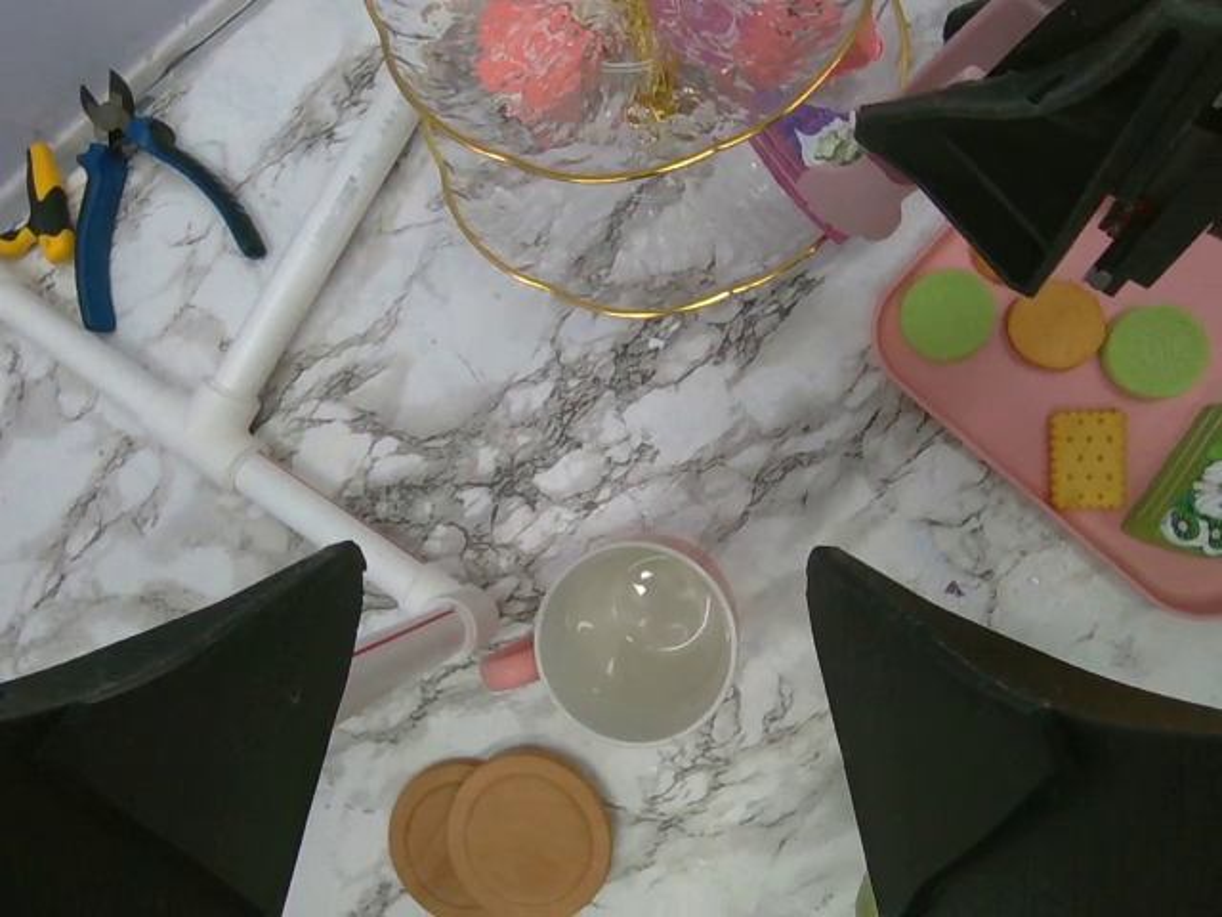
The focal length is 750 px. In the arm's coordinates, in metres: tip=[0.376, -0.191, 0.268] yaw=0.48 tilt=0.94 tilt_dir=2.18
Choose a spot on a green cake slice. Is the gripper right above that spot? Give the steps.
Green cake slice: at (1177, 514)
Where the gripper would land: (669, 535)
Gap right in the image ≈ 0.217 m
Gap up in the image ≈ 0.009 m
Image right, in the arm's axes = (cos(yaw), sin(yaw)) = (cos(0.48), sin(0.48)) = (0.887, 0.462)
Image up, in the arm's axes = (-sin(yaw), cos(yaw)) = (-0.462, 0.887)
Move = gap right × image right + gap up × image up = 0.217 × (0.887, 0.462) + 0.009 × (-0.462, 0.887) = (0.188, 0.108) m
New position = tip + move = (0.376, -0.191) + (0.188, 0.108) = (0.564, -0.083) m
Length of the move = √(0.188² + 0.108²) = 0.217 m
Lined up (within 0.02 m)? 0.217 ≥ 0.02, so no
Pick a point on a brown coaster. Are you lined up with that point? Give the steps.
Brown coaster: at (527, 820)
Where the gripper would land: (669, 535)
Gap right in the image ≈ -0.083 m
Gap up in the image ≈ -0.153 m
Image right, in the arm's axes = (cos(yaw), sin(yaw)) = (cos(0.48), sin(0.48)) = (0.887, 0.462)
Image up, in the arm's axes = (-sin(yaw), cos(yaw)) = (-0.462, 0.887)
Move = gap right × image right + gap up × image up = -0.083 × (0.887, 0.462) + (-0.153) × (-0.462, 0.887) = (-0.003, -0.174) m
New position = tip + move = (0.376, -0.191) + (-0.003, -0.174) = (0.373, -0.365) m
Length of the move = √((-0.003)² + (-0.174)²) = 0.174 m
Lined up (within 0.02 m)? 0.174 ≥ 0.02, so no
